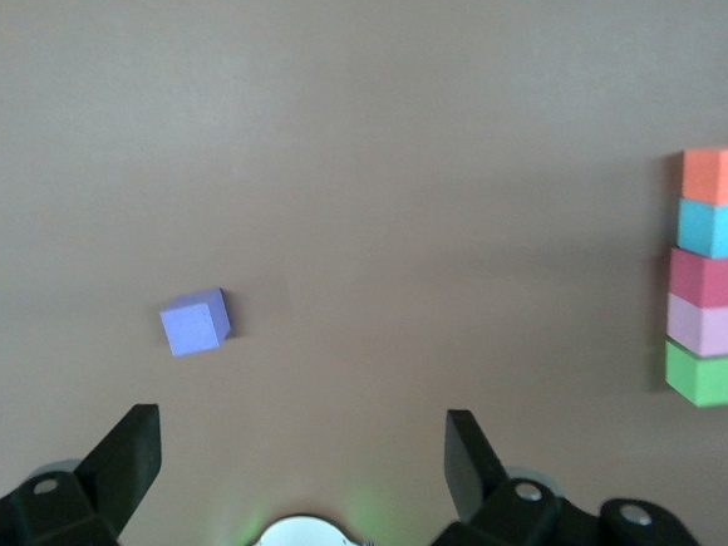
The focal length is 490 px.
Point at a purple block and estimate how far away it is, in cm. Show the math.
Pixel: (195, 319)
Edge pixels: (165, 329), (226, 314)
Apparent size = sqrt((226 - 165)^2 + (329 - 314)^2) = 63 px
Real size ≈ 7.5 cm
Distance from the camera = focal length * real size / apparent size = 490 * 7.5 / 63 = 58.3 cm
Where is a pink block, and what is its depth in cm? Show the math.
Pixel: (699, 279)
Edge pixels: (699, 305), (702, 256)
Apparent size = sqrt((702 - 699)^2 + (305 - 256)^2) = 49 px
Real size ≈ 5.8 cm
Distance from the camera = focal length * real size / apparent size = 490 * 5.8 / 49 = 58.0 cm
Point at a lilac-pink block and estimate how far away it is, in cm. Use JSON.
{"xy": [702, 329], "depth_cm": 56.9}
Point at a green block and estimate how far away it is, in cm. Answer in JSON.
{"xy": [702, 379], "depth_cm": 58.2}
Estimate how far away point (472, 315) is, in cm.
63.4
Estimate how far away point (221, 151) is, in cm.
59.9
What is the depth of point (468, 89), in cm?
57.0
